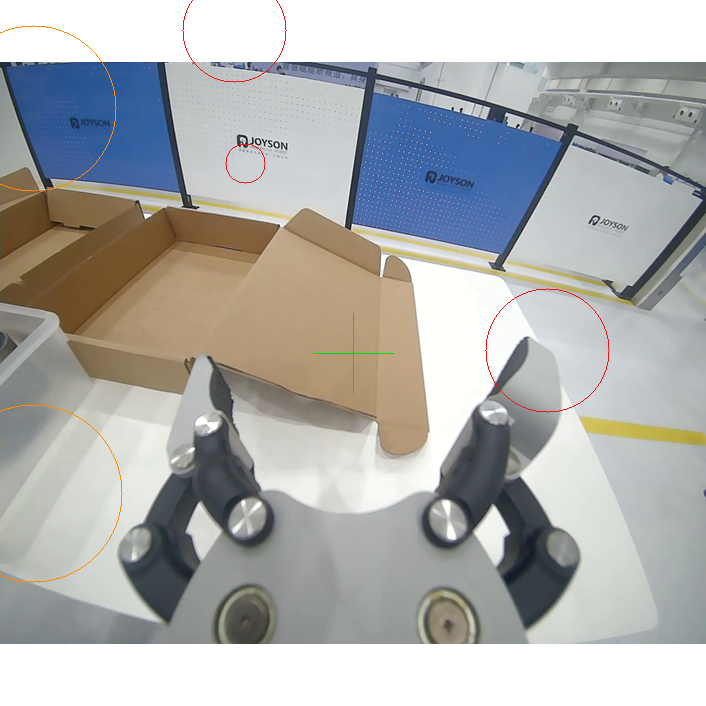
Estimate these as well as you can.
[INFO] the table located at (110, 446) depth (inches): 10
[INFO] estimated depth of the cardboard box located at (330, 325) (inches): 14
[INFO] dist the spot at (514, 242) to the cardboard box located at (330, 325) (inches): 101
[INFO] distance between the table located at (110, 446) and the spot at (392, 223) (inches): 97
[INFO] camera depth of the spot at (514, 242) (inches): 90
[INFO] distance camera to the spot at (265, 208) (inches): 92
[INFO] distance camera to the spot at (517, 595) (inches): 2
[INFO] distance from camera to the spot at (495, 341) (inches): 17
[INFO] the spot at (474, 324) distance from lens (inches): 18
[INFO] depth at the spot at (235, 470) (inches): 3
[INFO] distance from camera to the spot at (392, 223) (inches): 92
